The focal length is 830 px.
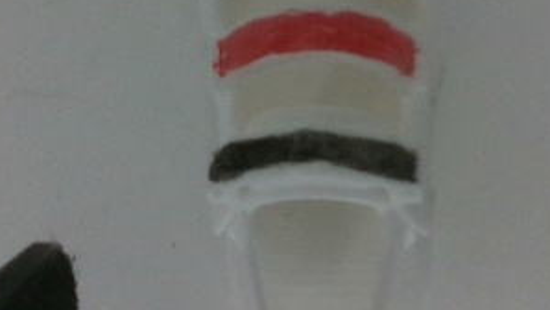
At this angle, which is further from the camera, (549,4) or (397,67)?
(549,4)

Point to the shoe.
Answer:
[318,113]

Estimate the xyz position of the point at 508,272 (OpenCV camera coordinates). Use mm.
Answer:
(57, 28, 208)

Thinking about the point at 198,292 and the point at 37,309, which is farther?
the point at 198,292

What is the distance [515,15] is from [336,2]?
0.181ft

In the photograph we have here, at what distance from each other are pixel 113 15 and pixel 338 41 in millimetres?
73

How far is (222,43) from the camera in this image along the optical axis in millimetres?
172

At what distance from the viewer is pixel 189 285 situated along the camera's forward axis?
0.22 meters

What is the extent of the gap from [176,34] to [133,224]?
51 millimetres

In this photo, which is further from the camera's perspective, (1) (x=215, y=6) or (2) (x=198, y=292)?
(2) (x=198, y=292)

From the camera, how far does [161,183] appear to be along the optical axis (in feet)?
0.71

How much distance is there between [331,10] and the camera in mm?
165

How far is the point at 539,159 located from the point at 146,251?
0.333 feet

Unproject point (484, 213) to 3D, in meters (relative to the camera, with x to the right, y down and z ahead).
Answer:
(0.051, 0.014, 0.207)

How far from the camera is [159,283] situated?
0.723 feet

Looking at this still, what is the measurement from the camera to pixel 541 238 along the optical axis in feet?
0.68

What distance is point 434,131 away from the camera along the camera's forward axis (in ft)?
0.67

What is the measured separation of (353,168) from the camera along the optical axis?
0.16m
